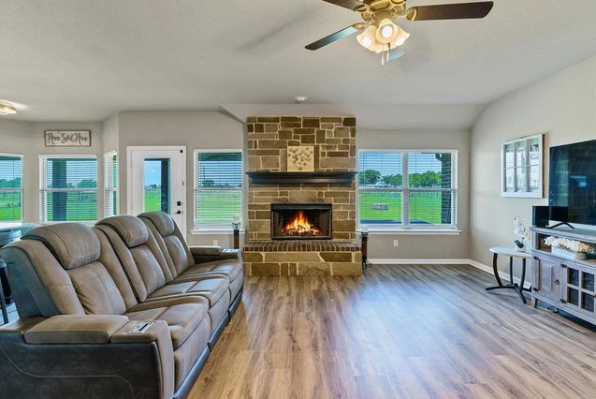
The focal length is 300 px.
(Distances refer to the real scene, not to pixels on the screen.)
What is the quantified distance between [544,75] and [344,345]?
13.0 feet

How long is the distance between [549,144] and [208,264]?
435 cm

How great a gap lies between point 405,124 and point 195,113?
3.75 metres

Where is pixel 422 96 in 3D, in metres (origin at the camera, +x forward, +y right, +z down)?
(4.44, 1.87, -1.55)

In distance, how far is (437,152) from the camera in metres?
5.43

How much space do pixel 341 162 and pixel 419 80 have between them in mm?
1783

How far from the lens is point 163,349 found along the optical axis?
1505 millimetres

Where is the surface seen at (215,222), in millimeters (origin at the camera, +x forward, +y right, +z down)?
(5402, -1495, 417)

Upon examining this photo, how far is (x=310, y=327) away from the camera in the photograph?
281 cm

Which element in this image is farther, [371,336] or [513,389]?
[371,336]

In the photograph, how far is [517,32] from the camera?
264 cm

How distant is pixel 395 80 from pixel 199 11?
249cm

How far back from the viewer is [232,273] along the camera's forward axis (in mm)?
3036

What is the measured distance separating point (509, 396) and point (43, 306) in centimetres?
280

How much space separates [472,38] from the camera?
277 cm

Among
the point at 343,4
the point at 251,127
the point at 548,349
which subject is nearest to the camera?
the point at 343,4

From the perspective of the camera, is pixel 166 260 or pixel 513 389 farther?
pixel 166 260

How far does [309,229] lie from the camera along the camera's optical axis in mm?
5230

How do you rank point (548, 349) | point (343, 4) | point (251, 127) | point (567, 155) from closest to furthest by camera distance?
point (343, 4)
point (548, 349)
point (567, 155)
point (251, 127)

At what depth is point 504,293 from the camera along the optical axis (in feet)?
12.3

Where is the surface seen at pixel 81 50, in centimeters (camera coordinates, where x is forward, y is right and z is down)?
(298, -216, -149)

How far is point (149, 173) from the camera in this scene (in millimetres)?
5294
